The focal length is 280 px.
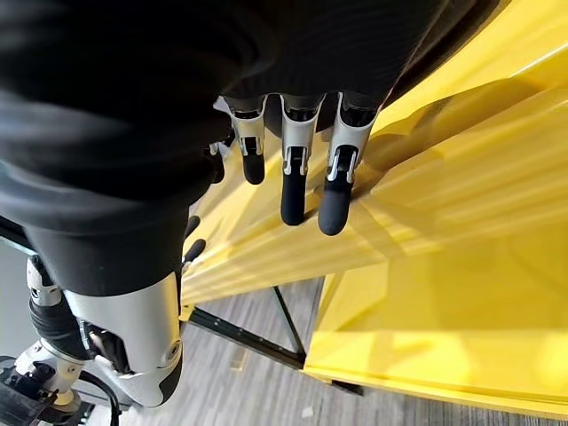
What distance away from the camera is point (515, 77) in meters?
0.071

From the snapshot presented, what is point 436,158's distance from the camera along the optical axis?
7.9 cm

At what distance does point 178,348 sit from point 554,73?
12.5cm

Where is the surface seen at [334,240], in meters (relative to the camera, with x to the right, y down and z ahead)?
(0.029, 0.006, 0.128)

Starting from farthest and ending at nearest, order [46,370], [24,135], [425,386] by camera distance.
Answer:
[425,386], [46,370], [24,135]

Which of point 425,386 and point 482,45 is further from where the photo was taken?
point 425,386

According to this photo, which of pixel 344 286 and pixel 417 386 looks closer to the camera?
pixel 417 386

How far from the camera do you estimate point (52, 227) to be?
2.01 inches

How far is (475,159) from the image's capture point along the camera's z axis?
0.073 m

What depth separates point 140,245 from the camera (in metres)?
0.061

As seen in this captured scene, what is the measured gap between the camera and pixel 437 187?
8.4 cm

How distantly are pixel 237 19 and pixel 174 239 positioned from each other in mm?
46

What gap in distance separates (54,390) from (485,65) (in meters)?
0.427

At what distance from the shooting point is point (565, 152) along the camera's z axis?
63 mm

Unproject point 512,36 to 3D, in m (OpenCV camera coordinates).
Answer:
(0.068, -0.053, 0.078)

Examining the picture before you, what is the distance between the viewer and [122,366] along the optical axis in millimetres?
80

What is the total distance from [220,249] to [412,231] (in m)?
0.146

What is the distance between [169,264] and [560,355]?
43.1 cm

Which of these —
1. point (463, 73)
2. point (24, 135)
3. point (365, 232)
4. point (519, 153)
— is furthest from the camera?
point (365, 232)

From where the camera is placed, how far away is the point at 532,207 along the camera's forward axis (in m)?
0.076

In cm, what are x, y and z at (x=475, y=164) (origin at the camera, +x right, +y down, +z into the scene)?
(5.4, -1.6, 7.4)

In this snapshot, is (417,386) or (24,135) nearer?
(24,135)

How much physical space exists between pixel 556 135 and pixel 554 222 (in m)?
0.029
